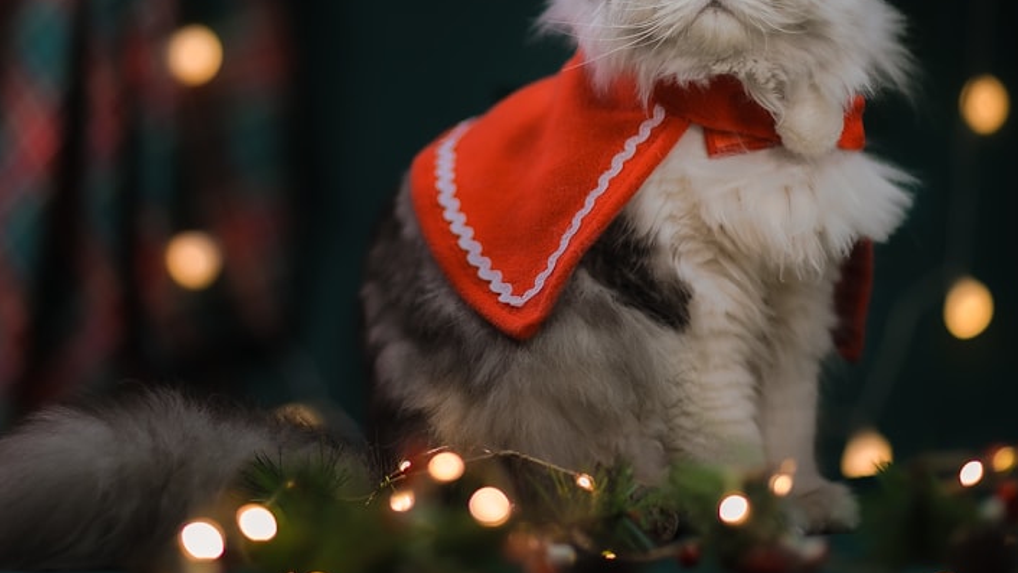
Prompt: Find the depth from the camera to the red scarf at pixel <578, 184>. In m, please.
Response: Roughly 1.056 meters.

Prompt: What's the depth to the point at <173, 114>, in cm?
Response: That's 131.5 centimeters.

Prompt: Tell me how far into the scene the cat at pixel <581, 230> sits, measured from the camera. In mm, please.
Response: Close to 1037 millimeters.

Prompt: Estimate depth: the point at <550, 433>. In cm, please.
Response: Close to 104.6 centimeters.

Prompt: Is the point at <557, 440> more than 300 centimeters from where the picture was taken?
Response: No.

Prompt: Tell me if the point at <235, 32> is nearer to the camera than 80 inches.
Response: Yes.

